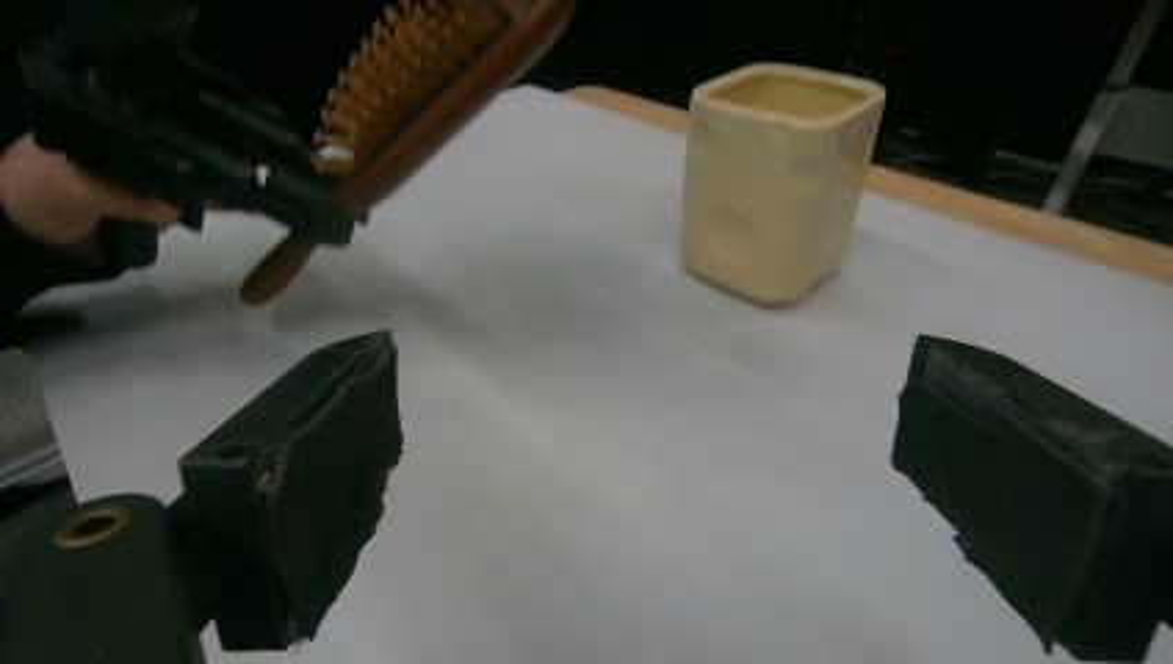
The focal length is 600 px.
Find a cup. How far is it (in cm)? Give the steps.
Position in the image: (776, 233)
Endpoints: (747, 296), (793, 68)
Apparent size = √((793 - 747)² + (296 - 68)²) = 233 px
True size ≈ 13.3 cm
Distance = focal length · true size / apparent size = 600 · 13.3 / 233 = 34.2 cm
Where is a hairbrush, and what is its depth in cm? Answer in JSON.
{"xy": [446, 51], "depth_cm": 23.3}
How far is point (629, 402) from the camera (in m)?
0.293
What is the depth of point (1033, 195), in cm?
169.2
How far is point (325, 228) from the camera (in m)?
0.266
